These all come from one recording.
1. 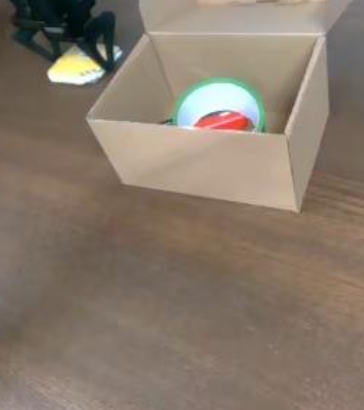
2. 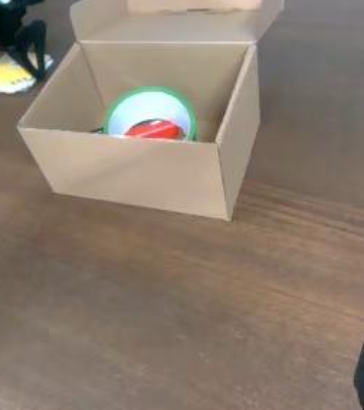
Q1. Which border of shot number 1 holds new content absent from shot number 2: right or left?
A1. left

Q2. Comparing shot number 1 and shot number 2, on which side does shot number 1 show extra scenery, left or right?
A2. left

